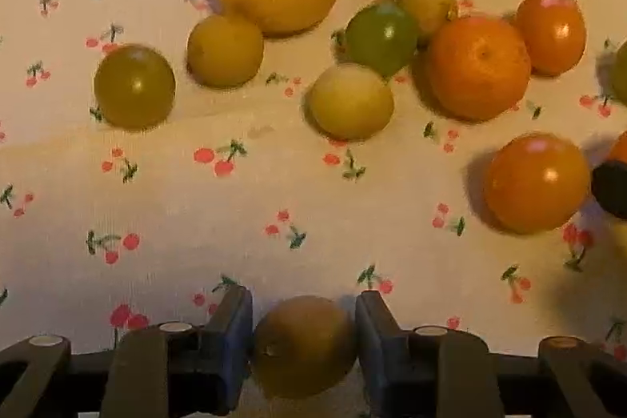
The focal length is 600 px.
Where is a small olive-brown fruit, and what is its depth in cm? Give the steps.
Position in the image: (303, 359)
Endpoints: (305, 295), (305, 398)
Apparent span = 398 - 295 = 103 px
Actual span ≈ 2.5 cm
Distance from the camera = focal length * actual span / apparent span = 600 * 2.5 / 103 = 14.6 cm
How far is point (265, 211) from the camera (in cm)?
19.6
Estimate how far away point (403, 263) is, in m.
0.19
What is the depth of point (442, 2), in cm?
21.8
